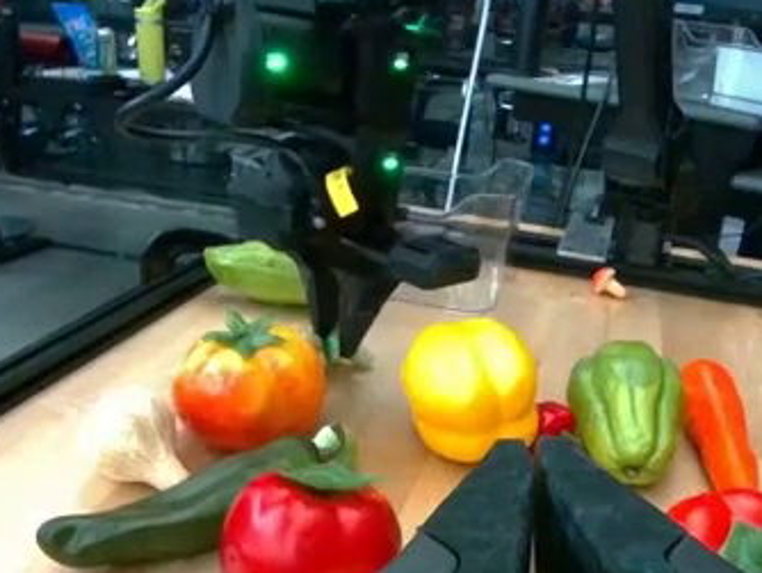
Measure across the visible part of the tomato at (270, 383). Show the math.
Actual size ≈ 8.0 cm
Edge pixels: (174, 383), (325, 383)
Apparent size = 325 - 174 = 151 px
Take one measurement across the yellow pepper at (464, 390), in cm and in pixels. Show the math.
Actual size ≈ 7.4 cm
Edge pixels: (411, 406), (536, 370)
Apparent size = sqrt((536 - 411)^2 + (406 - 370)^2) = 130 px
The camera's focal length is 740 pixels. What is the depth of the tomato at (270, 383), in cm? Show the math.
Depth = focal length * actual size / apparent size = 740 * 8.0 / 151 = 39.2 cm
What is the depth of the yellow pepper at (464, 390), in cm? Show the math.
Depth = focal length * actual size / apparent size = 740 * 7.4 / 130 = 42.1 cm
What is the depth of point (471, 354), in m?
0.414
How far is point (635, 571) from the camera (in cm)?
6.5
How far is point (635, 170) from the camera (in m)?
0.692
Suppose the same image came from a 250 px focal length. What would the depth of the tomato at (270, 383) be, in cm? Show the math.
Depth = focal length * actual size / apparent size = 250 * 8.0 / 151 = 13.2 cm
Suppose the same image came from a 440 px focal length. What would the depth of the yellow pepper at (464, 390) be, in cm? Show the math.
Depth = focal length * actual size / apparent size = 440 * 7.4 / 130 = 25.0 cm
